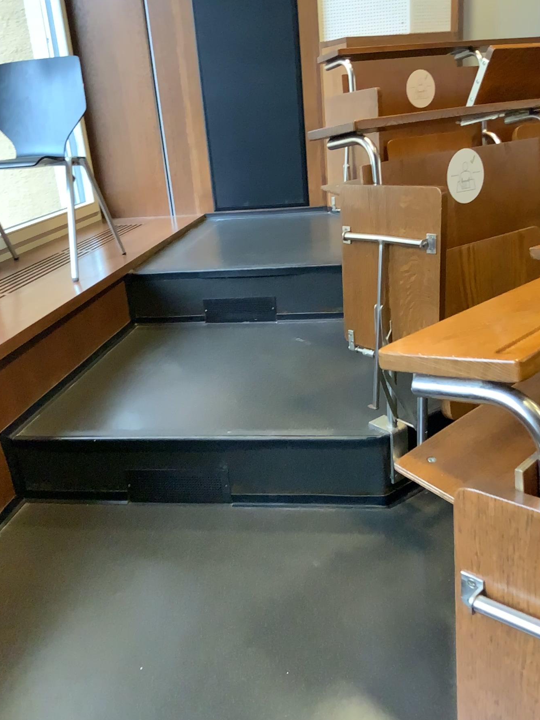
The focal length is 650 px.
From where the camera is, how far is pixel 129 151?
12.4 feet

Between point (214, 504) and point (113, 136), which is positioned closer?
point (214, 504)

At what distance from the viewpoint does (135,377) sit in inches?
87.4

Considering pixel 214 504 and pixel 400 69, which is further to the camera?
pixel 400 69

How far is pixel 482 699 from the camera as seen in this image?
0.74 metres

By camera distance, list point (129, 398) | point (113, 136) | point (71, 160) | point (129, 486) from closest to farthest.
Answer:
1. point (129, 486)
2. point (129, 398)
3. point (71, 160)
4. point (113, 136)

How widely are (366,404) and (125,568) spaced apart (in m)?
0.77

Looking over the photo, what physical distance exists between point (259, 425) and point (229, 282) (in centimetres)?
100

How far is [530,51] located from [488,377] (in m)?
1.59

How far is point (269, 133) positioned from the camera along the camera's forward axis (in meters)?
3.65

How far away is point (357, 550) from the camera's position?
161 cm

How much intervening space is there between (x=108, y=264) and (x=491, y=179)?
1633 millimetres

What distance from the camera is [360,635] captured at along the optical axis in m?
1.34

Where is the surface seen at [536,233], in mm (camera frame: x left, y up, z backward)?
(-752, 356, -1813)

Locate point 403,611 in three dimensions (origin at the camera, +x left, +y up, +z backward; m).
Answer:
(-0.28, -0.53, -1.39)

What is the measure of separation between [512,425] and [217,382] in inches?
53.5

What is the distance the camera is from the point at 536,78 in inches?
74.9

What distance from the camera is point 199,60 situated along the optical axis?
3.55 metres

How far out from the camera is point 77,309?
7.53ft

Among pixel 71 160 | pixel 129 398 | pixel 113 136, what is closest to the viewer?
pixel 129 398

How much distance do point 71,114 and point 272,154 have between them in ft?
4.95

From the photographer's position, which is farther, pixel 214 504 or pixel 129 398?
pixel 129 398

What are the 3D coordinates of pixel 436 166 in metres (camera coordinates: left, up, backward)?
(-0.44, 0.51, -1.69)
